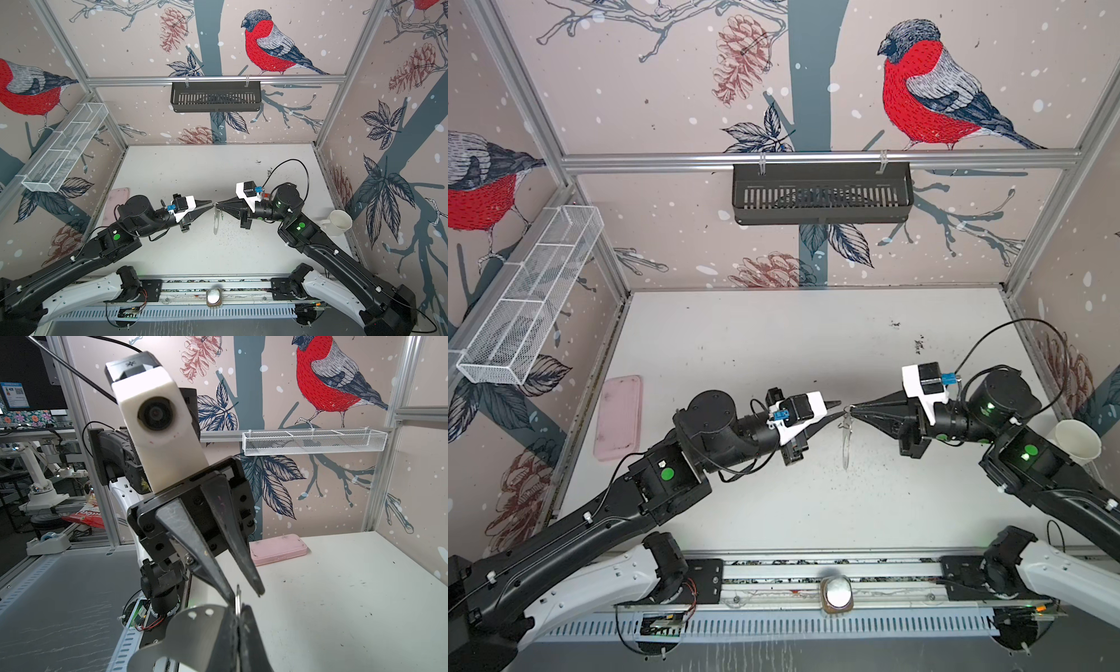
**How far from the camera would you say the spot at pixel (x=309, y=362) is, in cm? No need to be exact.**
About 61 cm

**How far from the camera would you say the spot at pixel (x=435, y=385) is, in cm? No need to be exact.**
About 53 cm

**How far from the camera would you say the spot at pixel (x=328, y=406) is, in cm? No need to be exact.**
About 65 cm

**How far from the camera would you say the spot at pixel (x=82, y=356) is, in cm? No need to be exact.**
About 60 cm

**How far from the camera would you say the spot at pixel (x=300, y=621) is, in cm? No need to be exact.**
About 47 cm

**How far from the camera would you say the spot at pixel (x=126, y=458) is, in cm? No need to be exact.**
About 33 cm

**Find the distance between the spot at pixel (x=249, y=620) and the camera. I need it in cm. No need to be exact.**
About 8 cm

